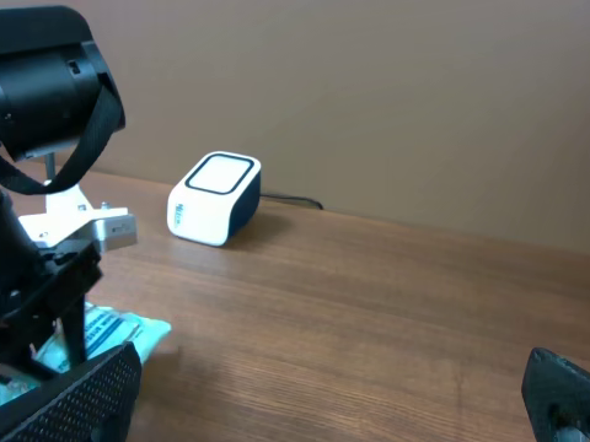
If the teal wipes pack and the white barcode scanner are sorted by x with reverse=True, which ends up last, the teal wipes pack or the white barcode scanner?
The teal wipes pack.
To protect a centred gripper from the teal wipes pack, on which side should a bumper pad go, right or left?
Left.
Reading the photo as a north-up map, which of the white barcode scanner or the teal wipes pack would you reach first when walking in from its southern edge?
The teal wipes pack.
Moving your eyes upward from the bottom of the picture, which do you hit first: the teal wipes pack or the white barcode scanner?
The teal wipes pack.
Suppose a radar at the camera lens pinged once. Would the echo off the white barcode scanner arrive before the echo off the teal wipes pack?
No.
